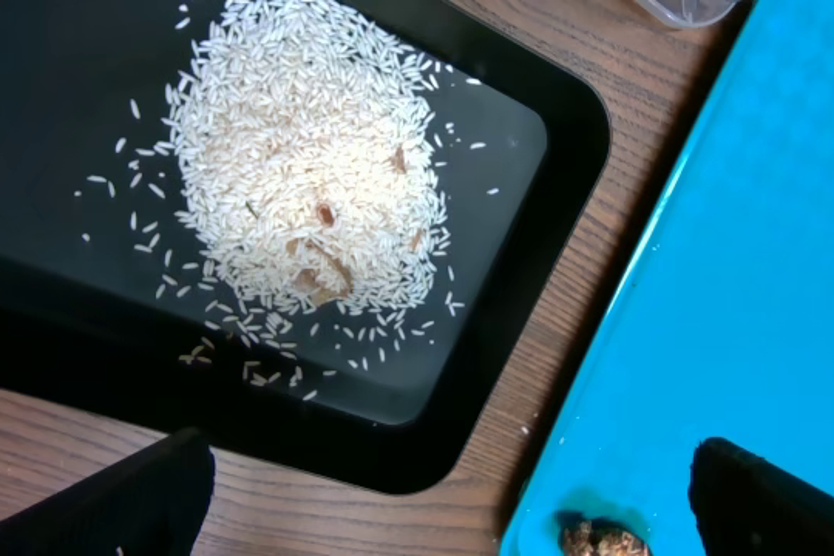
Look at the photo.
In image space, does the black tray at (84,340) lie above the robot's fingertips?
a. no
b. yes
b.
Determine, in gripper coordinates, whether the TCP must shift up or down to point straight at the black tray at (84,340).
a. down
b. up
a.
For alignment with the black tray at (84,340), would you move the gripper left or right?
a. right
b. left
b.
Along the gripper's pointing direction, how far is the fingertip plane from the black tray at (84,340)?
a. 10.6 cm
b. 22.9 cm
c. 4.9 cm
a.
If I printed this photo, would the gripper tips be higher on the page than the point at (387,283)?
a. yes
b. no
b.
